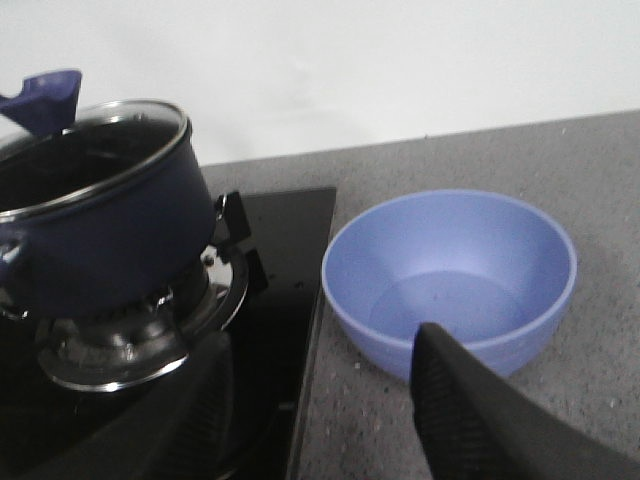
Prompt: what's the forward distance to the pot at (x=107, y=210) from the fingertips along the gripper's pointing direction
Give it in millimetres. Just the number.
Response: 183

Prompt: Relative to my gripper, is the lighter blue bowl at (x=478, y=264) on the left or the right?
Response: right

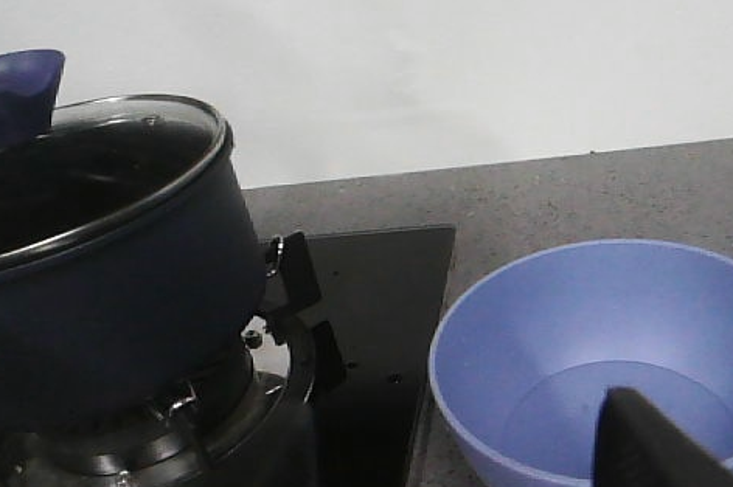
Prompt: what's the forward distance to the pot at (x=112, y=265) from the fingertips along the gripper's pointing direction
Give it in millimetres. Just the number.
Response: 179

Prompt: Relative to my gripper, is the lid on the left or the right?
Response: left

